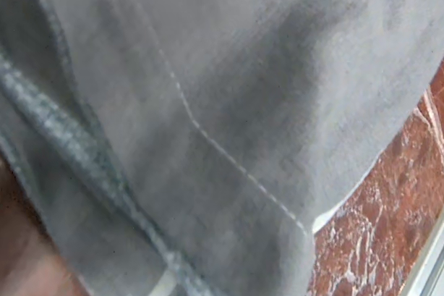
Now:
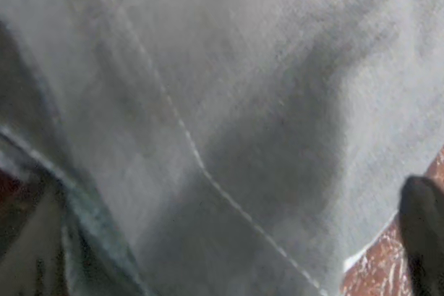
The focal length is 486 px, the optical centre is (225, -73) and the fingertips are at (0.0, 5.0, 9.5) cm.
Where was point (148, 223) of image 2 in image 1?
[143, 159]
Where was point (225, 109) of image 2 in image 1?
[211, 65]
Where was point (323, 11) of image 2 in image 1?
out of view
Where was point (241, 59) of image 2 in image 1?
[225, 22]
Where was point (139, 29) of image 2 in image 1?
out of view
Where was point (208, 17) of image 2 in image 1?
out of view
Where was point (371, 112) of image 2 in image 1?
[343, 73]
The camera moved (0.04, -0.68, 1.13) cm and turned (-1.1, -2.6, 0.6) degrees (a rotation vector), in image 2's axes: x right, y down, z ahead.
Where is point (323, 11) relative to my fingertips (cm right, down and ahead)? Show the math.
In image 1: out of view, so can't triangulate
Estimated depth ≈ 12.1 cm
Right of the camera = (x − centre x) × depth ÷ focal length = (323 − 225) × 12.1 ÷ 486 = 2.4 cm
Down from the camera = (y − centre y) × depth ÷ focal length = (11 − (-73)) × 12.1 ÷ 486 = 2.1 cm
From the fingertips = (right, down, depth) − fingertips = (2.4, 2.1, 12.1) − (0.0, 5.0, 9.5) = (2.4, -2.9, 2.6) cm
Between the fingers? no
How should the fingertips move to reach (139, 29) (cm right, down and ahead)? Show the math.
In image 1: out of view, so can't triangulate
Estimated depth ≈ 8.8 cm
Right of the camera ≈ -1.6 cm
Down from the camera ≈ 1.7 cm
From the fingertips = (right, down, depth) − fingertips = (-1.6, 1.7, 8.8) − (0.0, 5.0, 9.5) = (-1.6, -3.3, -0.7) cm
Between the fingers? no
